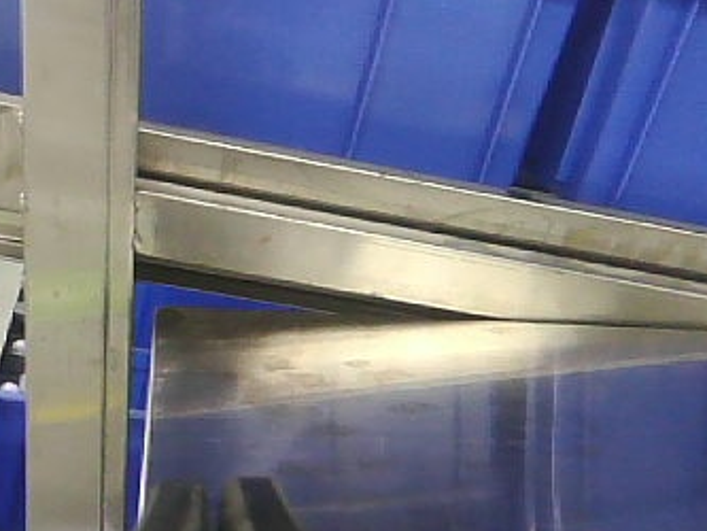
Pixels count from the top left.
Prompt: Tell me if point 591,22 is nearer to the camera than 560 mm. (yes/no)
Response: No

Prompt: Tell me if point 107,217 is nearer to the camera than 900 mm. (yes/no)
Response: Yes

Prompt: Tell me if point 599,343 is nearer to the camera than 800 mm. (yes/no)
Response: Yes

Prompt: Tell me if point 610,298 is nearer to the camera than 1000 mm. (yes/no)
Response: Yes

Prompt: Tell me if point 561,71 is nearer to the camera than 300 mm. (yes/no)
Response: No

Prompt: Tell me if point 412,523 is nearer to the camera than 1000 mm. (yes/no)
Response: Yes

